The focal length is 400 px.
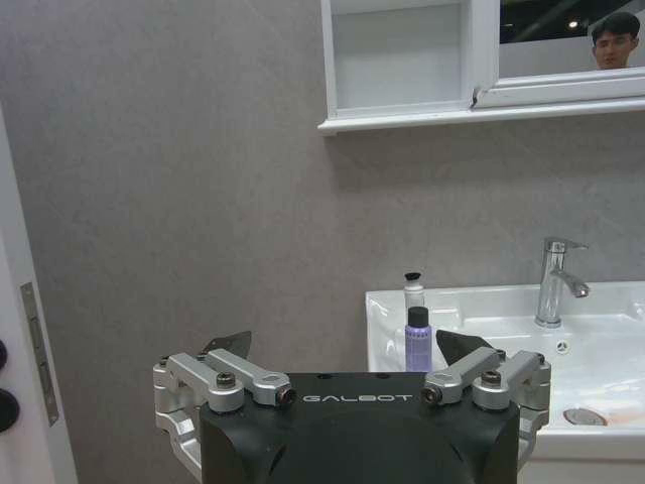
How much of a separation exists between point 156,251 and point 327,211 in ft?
1.428

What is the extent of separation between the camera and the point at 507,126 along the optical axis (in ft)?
2.809

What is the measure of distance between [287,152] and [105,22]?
50.0 cm

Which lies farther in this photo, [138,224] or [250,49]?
[138,224]

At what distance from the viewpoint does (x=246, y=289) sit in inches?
38.64

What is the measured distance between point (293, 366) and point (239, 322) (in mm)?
178

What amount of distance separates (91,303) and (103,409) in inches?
12.33

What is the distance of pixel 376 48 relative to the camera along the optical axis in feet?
2.782

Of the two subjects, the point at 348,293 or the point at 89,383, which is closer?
the point at 348,293

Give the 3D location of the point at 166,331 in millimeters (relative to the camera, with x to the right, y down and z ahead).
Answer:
(-405, 218, 1024)

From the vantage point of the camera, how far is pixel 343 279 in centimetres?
95.6

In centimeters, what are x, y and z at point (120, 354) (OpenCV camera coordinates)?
(-54.1, 28.6, 105.1)

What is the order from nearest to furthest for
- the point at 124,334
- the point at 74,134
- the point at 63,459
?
the point at 63,459
the point at 74,134
the point at 124,334

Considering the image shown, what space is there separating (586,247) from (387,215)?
15.99 inches

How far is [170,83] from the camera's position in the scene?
35.43 inches

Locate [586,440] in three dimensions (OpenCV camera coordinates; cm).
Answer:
(31.7, 23.4, 47.6)

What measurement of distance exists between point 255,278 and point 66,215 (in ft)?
1.645

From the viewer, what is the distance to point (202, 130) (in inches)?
36.00

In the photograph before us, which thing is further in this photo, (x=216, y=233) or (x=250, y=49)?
(x=216, y=233)

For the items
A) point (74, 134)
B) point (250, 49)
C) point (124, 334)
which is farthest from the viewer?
point (124, 334)

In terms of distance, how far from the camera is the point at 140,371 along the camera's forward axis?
1.056 metres

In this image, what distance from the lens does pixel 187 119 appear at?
2.992ft

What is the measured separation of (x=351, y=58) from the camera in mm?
855
